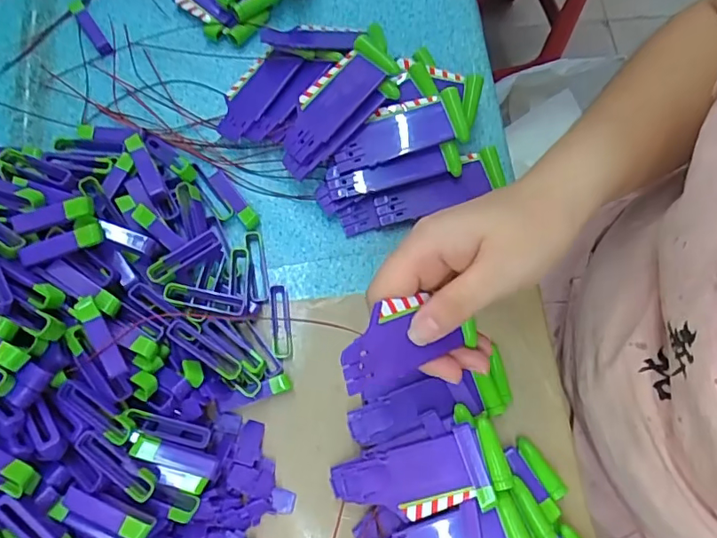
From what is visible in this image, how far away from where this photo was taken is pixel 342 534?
0.306 metres

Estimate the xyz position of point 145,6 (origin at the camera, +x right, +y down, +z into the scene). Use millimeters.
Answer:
(-157, -193, 386)

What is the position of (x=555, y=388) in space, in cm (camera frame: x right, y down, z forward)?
(12.8, 7.8, 34.1)

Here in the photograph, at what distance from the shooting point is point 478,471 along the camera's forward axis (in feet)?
0.938

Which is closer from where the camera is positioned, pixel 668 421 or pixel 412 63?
pixel 668 421

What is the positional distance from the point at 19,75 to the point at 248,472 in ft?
1.036

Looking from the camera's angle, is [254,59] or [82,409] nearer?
[82,409]

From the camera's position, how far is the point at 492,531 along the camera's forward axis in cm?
28.2

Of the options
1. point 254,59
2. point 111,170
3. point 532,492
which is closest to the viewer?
point 532,492

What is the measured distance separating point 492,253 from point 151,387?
19.8 centimetres

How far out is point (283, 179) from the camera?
361 mm

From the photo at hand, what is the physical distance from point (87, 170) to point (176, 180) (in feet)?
0.179

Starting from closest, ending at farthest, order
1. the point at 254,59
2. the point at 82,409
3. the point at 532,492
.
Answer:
the point at 82,409, the point at 532,492, the point at 254,59

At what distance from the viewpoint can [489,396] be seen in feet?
1.028

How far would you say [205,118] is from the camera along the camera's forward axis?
0.370m

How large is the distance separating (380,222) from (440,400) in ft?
0.403

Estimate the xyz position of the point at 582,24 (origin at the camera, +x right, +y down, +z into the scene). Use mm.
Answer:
(592, -645, 1383)

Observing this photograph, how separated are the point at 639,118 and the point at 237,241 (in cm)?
25.6

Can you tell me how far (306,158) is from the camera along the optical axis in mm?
345

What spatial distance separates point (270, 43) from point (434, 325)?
0.237m

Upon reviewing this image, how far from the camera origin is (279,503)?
0.306 m

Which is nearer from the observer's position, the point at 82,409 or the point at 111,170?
the point at 82,409

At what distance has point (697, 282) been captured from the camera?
0.855 ft
